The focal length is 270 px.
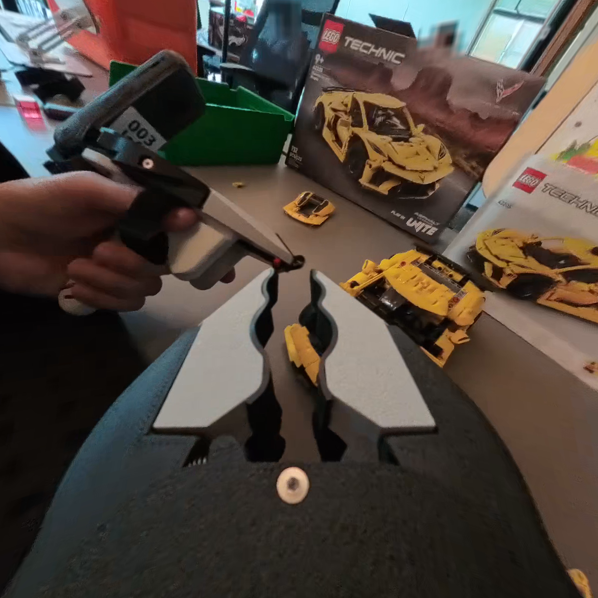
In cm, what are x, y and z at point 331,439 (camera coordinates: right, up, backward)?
(2.5, -10.8, -20.5)

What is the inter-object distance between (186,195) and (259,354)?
4.89 inches

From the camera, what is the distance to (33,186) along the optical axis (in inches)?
6.11

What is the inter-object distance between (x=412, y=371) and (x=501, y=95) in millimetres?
521

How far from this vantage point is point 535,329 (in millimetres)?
370

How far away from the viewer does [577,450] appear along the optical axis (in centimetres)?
26.1

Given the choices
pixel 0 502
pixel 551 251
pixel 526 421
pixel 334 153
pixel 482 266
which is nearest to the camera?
pixel 0 502

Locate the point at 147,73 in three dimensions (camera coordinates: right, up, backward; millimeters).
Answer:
(-108, 160, -192)

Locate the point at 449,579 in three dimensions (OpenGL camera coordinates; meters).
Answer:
(0.022, -0.041, -0.039)

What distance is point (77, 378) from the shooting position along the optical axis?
0.559 ft

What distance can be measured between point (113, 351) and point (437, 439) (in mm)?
210

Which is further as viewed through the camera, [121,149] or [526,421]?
[526,421]

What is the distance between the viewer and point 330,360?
81 mm

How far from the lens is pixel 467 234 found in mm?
404

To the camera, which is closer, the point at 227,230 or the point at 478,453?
the point at 478,453

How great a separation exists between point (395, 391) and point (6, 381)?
221mm

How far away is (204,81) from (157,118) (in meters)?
0.523

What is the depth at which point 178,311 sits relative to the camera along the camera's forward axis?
254mm

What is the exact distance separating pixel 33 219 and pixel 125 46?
3.100 feet

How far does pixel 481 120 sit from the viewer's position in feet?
1.367

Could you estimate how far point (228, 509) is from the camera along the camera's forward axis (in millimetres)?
46

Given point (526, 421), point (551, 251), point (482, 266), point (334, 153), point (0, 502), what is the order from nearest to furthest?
point (0, 502) < point (526, 421) < point (551, 251) < point (482, 266) < point (334, 153)

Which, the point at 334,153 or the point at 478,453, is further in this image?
the point at 334,153
